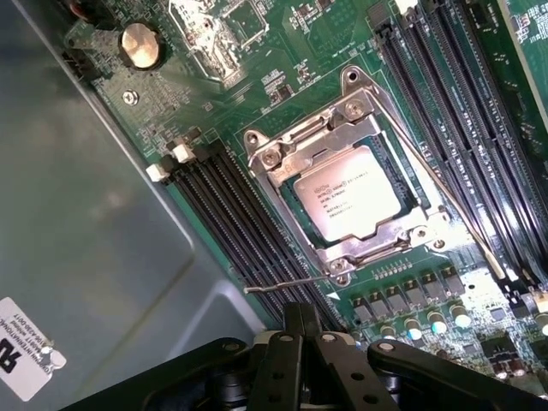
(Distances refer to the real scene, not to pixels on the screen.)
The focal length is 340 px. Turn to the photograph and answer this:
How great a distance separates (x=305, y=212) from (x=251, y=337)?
0.311ft

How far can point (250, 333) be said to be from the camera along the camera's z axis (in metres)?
0.219

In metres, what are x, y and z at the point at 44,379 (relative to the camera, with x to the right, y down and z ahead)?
(-0.076, 0.056, 0.110)

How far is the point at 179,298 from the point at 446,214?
5.52 inches

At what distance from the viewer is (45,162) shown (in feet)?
0.471

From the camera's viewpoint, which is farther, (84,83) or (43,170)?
(84,83)

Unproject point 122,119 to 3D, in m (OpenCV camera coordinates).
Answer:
(-0.084, -0.050, 0.187)

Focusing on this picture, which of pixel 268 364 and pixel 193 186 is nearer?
pixel 268 364

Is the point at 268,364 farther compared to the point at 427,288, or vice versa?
the point at 427,288

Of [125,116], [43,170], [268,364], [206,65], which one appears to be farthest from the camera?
[125,116]

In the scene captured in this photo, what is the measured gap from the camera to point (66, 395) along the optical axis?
11.4cm

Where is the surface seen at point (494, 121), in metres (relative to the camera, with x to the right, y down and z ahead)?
(0.094, -0.038, 0.142)

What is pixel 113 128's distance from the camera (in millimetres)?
185

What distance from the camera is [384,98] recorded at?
0.150 meters

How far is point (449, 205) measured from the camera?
16.3 cm

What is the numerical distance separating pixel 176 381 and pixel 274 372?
0.96 inches

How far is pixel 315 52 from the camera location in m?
0.151

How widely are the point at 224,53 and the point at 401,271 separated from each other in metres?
0.145

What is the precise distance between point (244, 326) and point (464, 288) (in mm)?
130

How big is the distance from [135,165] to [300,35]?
0.366ft

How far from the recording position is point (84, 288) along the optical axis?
134 mm

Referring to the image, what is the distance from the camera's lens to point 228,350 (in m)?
0.098

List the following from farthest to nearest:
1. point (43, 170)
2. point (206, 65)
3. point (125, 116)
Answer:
1. point (125, 116)
2. point (206, 65)
3. point (43, 170)
